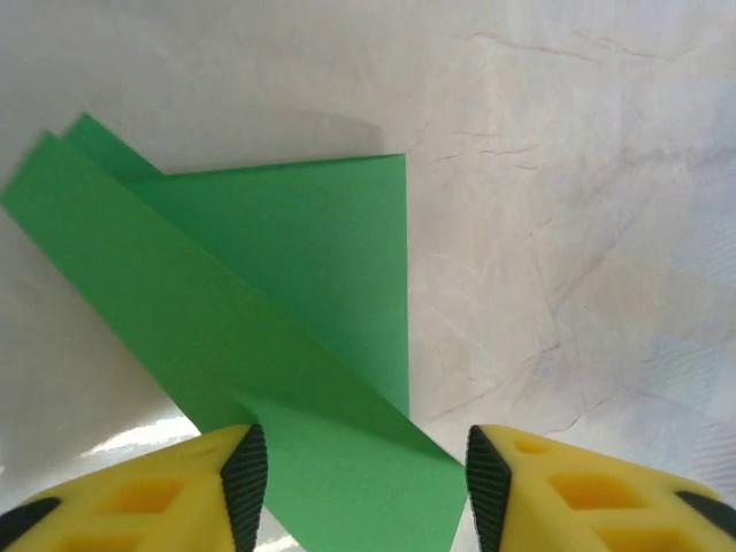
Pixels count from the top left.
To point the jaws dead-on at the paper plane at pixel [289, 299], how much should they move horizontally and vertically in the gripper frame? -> left: 1.7 cm / up: 2.2 cm
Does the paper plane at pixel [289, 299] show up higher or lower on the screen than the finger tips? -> higher
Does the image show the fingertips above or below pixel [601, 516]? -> above
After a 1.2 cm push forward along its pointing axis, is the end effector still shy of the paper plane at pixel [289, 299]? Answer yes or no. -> yes
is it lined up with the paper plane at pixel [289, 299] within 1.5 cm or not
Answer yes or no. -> no
